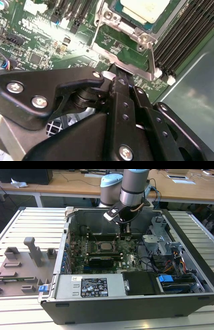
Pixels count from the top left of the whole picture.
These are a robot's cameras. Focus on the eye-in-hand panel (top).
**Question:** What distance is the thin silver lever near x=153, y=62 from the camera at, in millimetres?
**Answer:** The range from the camera to the thin silver lever near x=153, y=62 is 192 mm.

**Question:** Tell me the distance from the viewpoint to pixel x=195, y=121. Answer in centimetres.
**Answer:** In camera coordinates, pixel x=195, y=121 has a depth of 16.2 cm.

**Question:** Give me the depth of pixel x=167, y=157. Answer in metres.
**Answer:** Pixel x=167, y=157 is at a depth of 0.069 m.

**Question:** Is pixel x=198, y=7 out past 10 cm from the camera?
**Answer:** yes

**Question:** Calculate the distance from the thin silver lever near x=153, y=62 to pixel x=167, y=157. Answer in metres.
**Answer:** Measured point to point, the thin silver lever near x=153, y=62 and pixel x=167, y=157 are 0.137 m apart.

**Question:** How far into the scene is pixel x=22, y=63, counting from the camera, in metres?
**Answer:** In camera coordinates, pixel x=22, y=63 has a depth of 0.203 m.

